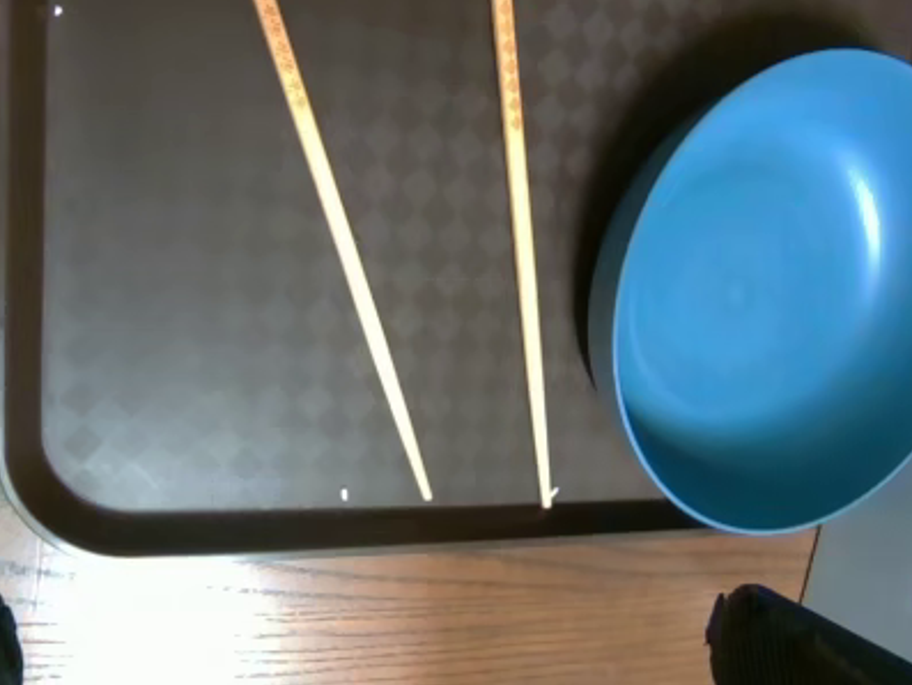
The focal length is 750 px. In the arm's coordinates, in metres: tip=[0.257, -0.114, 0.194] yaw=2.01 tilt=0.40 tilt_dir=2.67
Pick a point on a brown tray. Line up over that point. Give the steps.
Brown tray: pixel (194, 417)
Going straight down, the gripper lands at: (187, 345)
Gap right in the picture ≈ 0.001 m
Gap up in the picture ≈ -0.028 m
Picture right, in the arm's axes = (cos(yaw), sin(yaw)) = (cos(2.01), sin(2.01)) = (-0.425, 0.905)
Picture up, in the arm's axes = (-sin(yaw), cos(yaw)) = (-0.905, -0.425)
Move = gap right × picture right + gap up × picture up = 0.001 × (-0.425, 0.905) + (-0.028) × (-0.905, -0.425) = (0.025, 0.013) m
Target = tip + move = (0.257, -0.114) + (0.025, 0.013) = (0.282, -0.101) m
Length of the move = √(0.025² + 0.013²) = 0.028 m
Lined up to begin with (within 0.02 m)? 0.028 ≥ 0.02, so no
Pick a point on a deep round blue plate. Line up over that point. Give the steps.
Deep round blue plate: pixel (800, 306)
Going straight down, the gripper lands at: (187, 345)
Gap right in the picture ≈ 0.292 m
Gap up in the picture ≈ 0.005 m
Picture right, in the arm's axes = (cos(yaw), sin(yaw)) = (cos(2.01), sin(2.01)) = (-0.425, 0.905)
Picture up, in the arm's axes = (-sin(yaw), cos(yaw)) = (-0.905, -0.425)
Move = gap right × picture right + gap up × picture up = 0.292 × (-0.425, 0.905) + 0.005 × (-0.905, -0.425) = (-0.129, 0.262) m
Target = tip + move = (0.257, -0.114) + (-0.129, 0.262) = (0.128, 0.148) m
Length of the move = √((-0.129)² + 0.262²) = 0.292 m
Lined up to begin with (within 0.02 m)? 0.292 ≥ 0.02, so no
